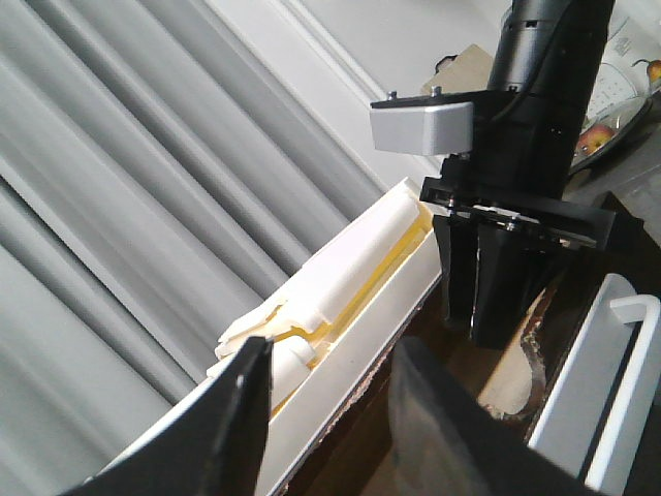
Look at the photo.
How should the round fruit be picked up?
Grip it gently around its sides so that it doesn't bruise.
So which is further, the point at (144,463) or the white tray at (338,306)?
The white tray at (338,306).
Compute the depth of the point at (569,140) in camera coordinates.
26.8 centimetres.
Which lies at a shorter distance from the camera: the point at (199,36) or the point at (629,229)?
The point at (629,229).
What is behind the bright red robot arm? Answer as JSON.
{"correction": "The robot arm is black, not bright red", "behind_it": "a pale, ridged backdrop and a white surface"}
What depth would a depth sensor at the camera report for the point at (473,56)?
138.5 centimetres.
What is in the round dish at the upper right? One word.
Fruit
